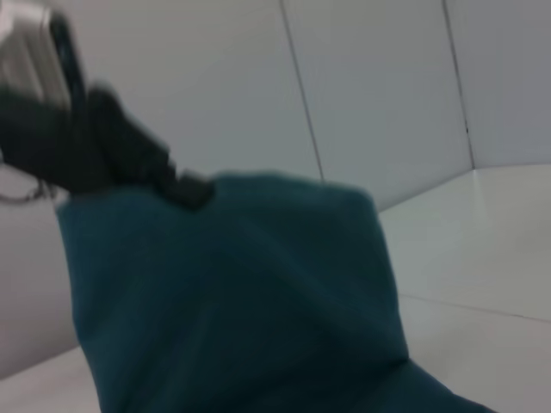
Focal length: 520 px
the spot at pixel <411, 263> camera range = 25.9 inches.
depth of the spot at pixel <294, 68> = 34.8 inches.
the spot at pixel <129, 80> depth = 29.7 inches.
distance camera to the spot at pixel <341, 123> = 36.9 inches.
